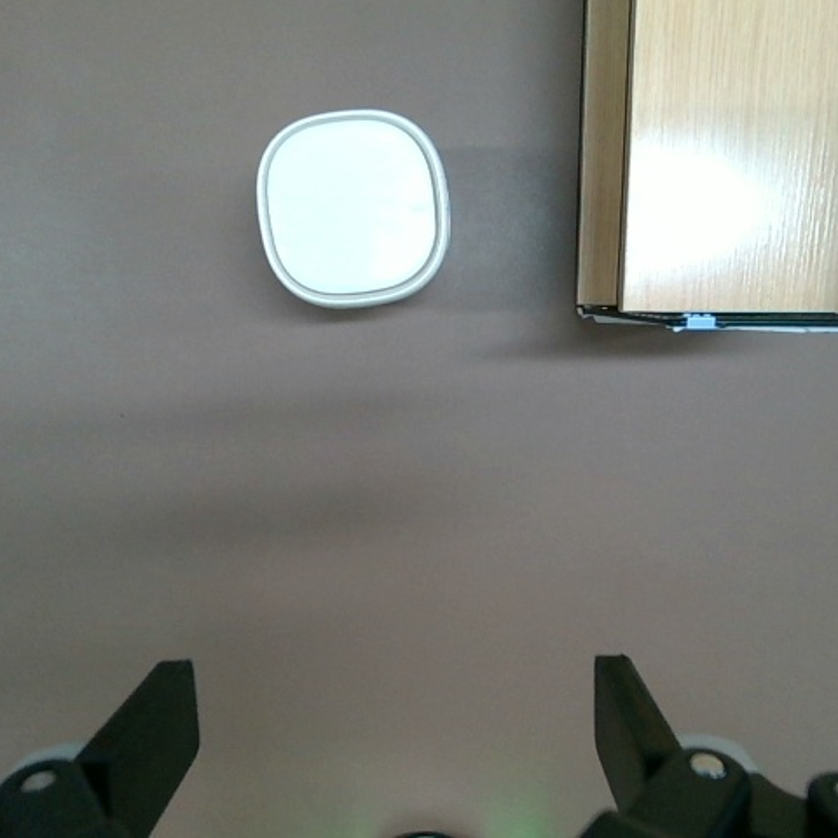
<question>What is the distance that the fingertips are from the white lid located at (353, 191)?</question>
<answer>0.377m.</answer>
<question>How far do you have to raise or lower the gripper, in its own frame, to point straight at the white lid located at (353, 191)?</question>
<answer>0.170m up.</answer>
